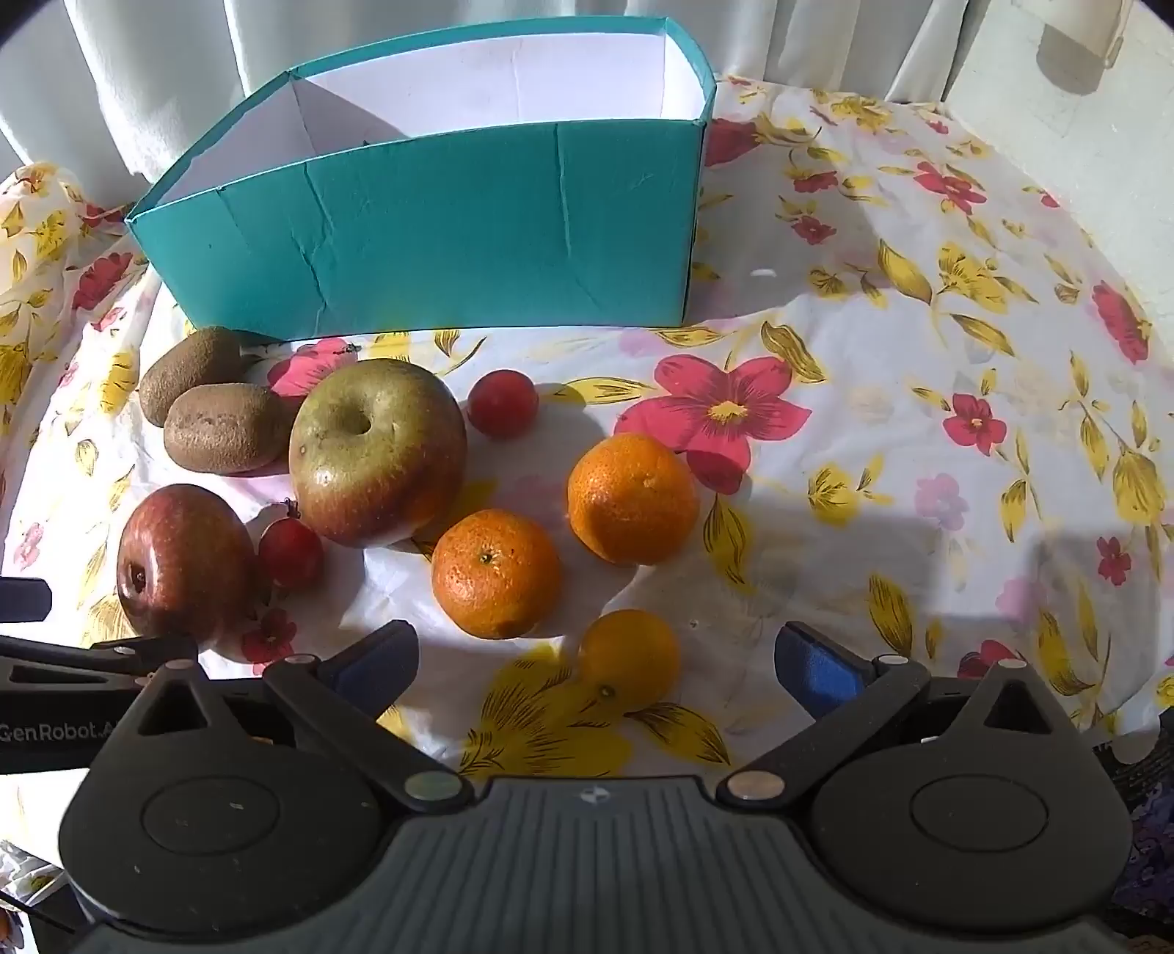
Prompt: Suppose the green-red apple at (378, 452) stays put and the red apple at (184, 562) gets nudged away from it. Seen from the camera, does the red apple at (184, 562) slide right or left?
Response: Left

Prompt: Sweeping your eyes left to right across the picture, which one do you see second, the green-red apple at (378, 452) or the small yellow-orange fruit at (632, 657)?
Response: The small yellow-orange fruit

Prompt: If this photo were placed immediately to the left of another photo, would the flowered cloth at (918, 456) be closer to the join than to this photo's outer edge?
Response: Yes

